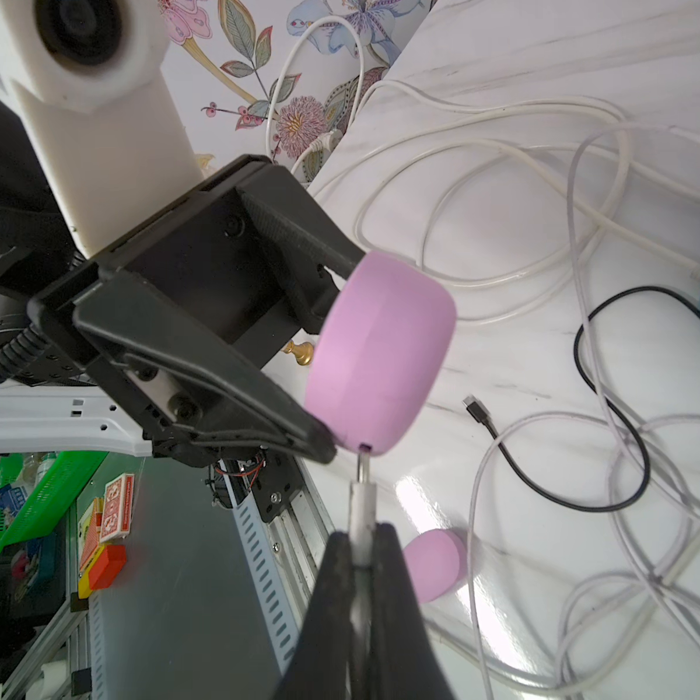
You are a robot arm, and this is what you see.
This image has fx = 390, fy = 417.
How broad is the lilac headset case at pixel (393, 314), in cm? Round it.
3cm.

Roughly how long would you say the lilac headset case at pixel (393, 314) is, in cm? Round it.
4cm.

